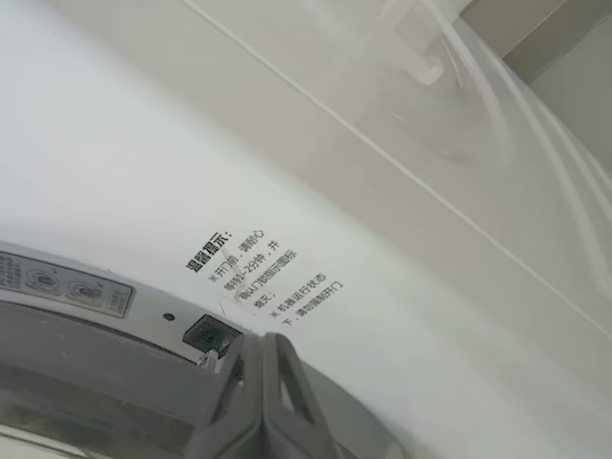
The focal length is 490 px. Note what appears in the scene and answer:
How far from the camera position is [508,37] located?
83.3 centimetres

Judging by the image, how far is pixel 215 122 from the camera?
12.6 centimetres

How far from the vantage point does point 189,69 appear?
0.13 m

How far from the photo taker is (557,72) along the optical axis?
0.81 m

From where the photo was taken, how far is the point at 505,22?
0.85m
